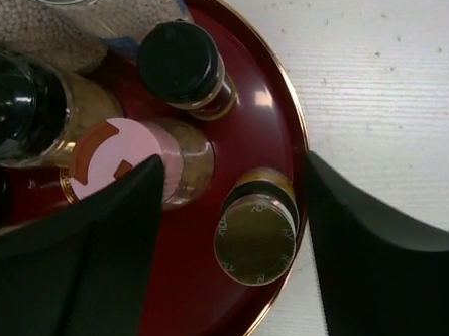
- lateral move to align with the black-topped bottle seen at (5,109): Left: 109 mm
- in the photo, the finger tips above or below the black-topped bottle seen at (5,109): Below
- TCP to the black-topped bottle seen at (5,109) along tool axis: 40 mm
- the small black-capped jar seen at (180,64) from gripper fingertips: 65 mm
